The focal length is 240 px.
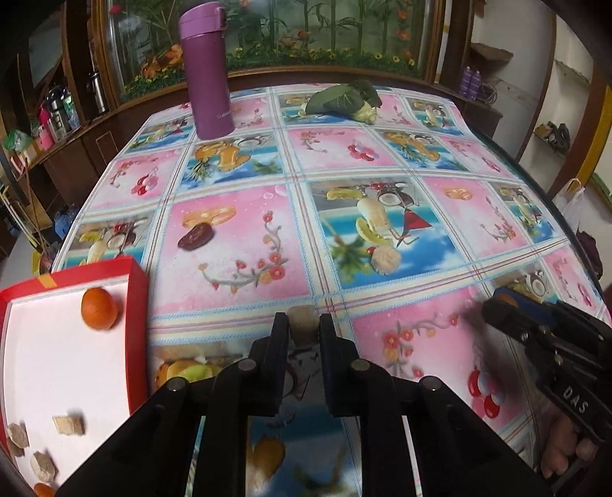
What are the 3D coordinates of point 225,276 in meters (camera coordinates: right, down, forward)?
(-0.060, 0.014, 0.174)

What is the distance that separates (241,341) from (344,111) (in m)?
0.394

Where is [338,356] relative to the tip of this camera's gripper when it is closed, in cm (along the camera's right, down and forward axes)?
(1.4, 0.3, -4.4)

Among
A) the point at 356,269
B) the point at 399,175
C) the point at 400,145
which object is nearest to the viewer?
the point at 356,269

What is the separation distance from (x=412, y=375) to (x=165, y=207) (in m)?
0.273

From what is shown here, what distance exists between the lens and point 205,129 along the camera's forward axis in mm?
304

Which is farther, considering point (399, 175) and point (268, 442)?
point (399, 175)

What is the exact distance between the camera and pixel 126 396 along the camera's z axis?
106mm

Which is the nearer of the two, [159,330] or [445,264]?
[159,330]

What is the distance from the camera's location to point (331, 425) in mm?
112

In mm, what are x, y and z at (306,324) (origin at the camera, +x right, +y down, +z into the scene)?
(1, 34, 122)

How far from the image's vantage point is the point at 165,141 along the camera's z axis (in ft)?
1.069

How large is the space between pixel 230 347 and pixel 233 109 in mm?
437

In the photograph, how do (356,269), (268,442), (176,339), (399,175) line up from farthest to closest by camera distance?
(399,175) > (356,269) > (176,339) > (268,442)

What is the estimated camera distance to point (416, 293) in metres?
0.166

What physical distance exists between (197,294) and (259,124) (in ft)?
1.036

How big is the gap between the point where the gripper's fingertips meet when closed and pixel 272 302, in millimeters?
38

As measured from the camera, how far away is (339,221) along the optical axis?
0.685 feet

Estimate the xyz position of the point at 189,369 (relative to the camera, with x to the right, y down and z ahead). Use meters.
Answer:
(-0.075, 0.072, 0.130)

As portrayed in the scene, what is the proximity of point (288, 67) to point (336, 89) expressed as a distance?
2.735ft

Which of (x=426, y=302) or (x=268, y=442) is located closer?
(x=268, y=442)

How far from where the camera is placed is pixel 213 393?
0.209 ft

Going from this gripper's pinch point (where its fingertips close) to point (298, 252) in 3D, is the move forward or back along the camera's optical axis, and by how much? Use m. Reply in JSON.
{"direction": "forward", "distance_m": 0.057}

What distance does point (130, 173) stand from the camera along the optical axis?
265mm

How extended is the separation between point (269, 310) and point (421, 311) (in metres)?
0.111

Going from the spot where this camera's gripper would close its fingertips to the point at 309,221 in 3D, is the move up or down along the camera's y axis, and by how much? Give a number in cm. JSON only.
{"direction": "up", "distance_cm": 6.7}

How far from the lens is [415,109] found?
1.361 feet
